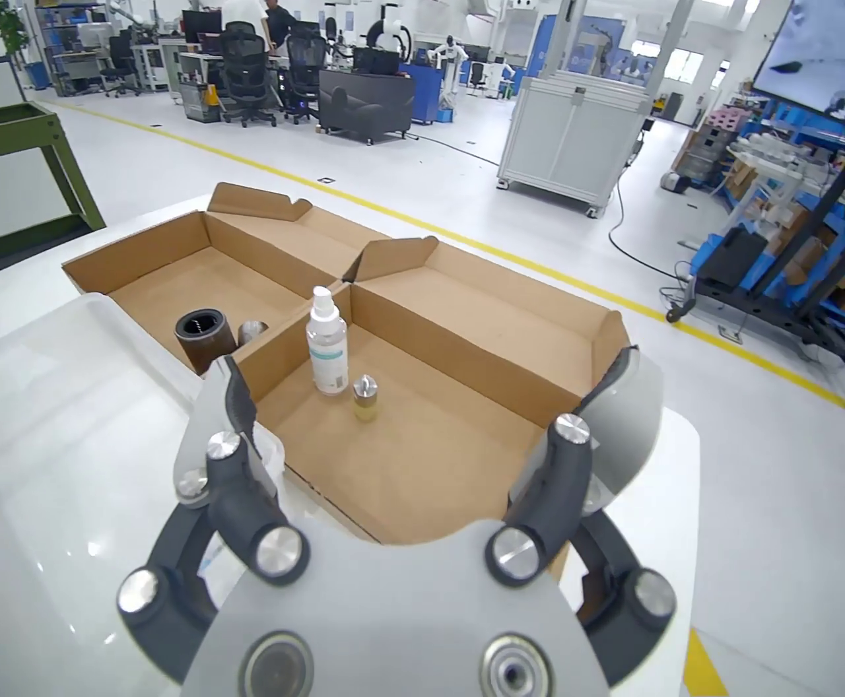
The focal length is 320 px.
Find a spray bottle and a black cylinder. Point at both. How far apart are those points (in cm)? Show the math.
Spray bottle: pixel (328, 349), depth ~ 31.1 cm
Black cylinder: pixel (199, 336), depth ~ 32.1 cm
Offset in the image plane ~ 13.8 cm
Depth offset = 32.1 - 31.1 = 1.0 cm
Straight-line distance = sqrt(offset in the image plane**2 + depth offset**2) = sqrt(13.8**2 + 1.0**2) = 13.8 cm
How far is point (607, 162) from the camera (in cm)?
211.8
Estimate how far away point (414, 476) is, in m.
0.311
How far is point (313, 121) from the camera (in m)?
3.772
